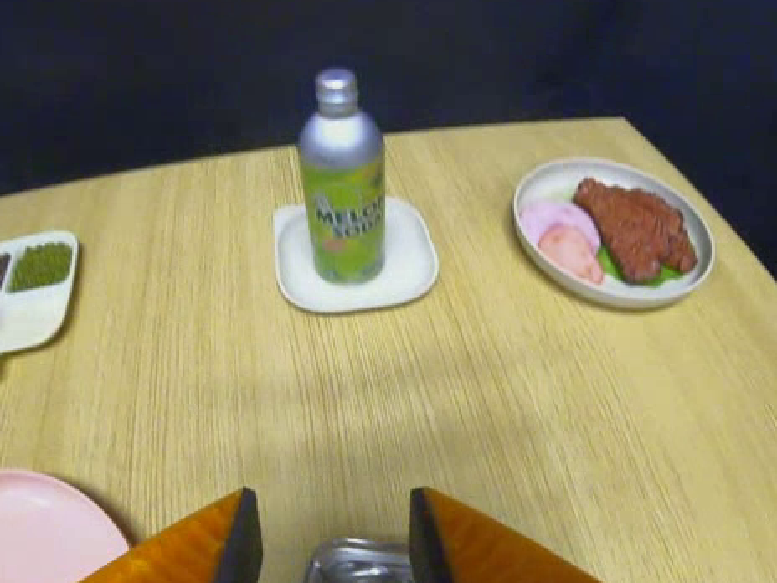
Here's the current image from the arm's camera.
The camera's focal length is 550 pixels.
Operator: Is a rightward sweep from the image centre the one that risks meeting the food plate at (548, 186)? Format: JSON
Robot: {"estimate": "yes"}
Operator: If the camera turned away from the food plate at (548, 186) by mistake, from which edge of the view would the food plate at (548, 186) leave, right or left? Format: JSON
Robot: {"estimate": "right"}
